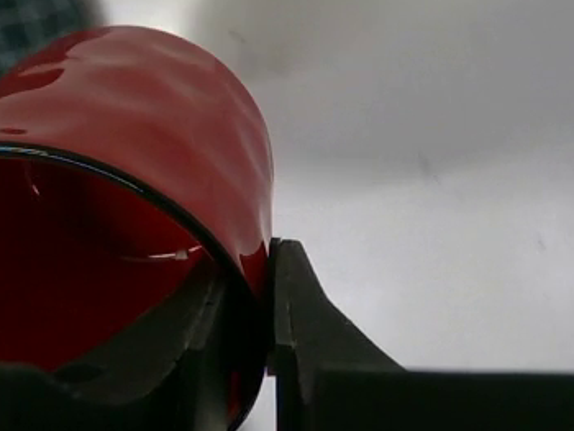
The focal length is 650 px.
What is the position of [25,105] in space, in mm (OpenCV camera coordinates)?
(-47, -20, 114)

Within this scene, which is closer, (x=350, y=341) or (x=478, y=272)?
(x=350, y=341)

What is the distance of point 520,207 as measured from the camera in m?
0.26

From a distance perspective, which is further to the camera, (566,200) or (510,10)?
(566,200)

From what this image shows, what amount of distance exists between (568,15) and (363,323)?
15.1 centimetres

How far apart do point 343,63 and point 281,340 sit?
17.6cm

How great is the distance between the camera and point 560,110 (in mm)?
240

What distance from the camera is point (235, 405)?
4.1 cm

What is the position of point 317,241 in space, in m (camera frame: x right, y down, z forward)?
(0.013, 0.011, 0.277)

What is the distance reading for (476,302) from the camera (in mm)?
276

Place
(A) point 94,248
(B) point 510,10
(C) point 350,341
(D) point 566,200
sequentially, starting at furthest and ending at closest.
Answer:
1. (D) point 566,200
2. (B) point 510,10
3. (A) point 94,248
4. (C) point 350,341

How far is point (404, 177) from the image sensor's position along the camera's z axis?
260mm

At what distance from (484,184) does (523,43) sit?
5.6 centimetres

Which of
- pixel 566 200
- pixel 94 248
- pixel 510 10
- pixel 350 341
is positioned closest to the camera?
pixel 350 341

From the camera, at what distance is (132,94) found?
0.12m

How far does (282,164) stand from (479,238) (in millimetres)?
86

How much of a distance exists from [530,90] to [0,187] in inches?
7.32

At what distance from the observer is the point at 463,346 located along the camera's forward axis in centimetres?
28.6

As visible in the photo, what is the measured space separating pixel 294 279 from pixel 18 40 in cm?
19.8

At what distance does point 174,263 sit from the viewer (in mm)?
176

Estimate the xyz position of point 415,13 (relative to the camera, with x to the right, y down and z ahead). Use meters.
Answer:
(0.048, -0.075, 0.235)

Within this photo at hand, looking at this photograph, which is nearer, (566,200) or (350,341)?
(350,341)

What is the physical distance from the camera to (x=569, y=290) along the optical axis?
0.27m
